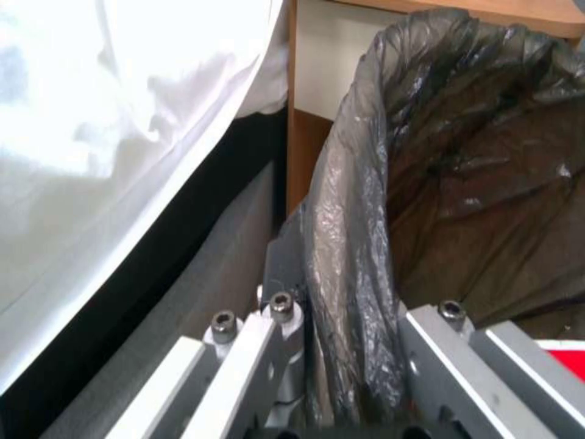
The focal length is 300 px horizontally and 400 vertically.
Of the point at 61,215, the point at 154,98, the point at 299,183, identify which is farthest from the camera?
the point at 299,183

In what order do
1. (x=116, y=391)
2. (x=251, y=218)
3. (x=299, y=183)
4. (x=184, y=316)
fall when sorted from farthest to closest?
(x=299, y=183)
(x=251, y=218)
(x=184, y=316)
(x=116, y=391)

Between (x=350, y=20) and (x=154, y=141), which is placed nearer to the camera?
(x=154, y=141)

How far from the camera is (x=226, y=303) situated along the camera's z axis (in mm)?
483

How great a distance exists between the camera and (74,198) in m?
0.18

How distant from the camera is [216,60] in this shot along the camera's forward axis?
0.23 metres

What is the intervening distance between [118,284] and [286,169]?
1.462ft

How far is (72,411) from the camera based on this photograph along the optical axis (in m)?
0.32

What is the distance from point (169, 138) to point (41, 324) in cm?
12.2

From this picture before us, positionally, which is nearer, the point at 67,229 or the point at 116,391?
the point at 67,229

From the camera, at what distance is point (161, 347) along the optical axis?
369 millimetres

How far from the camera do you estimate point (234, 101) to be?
9.83 inches

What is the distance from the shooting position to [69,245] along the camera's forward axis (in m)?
0.19

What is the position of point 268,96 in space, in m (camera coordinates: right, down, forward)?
(-0.038, -0.147, 0.470)

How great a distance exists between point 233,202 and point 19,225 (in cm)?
39.7

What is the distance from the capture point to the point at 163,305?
40.1cm

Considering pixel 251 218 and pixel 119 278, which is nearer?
pixel 119 278

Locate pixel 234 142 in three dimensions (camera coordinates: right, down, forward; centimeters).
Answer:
(-9.4, -9.7, 49.1)

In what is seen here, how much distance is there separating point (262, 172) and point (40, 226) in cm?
46.7

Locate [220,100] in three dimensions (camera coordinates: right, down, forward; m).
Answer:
(-0.058, -0.073, 0.241)

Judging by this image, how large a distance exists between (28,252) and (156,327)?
0.747 feet

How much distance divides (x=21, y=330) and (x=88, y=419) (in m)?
0.17

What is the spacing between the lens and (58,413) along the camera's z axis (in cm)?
31.5
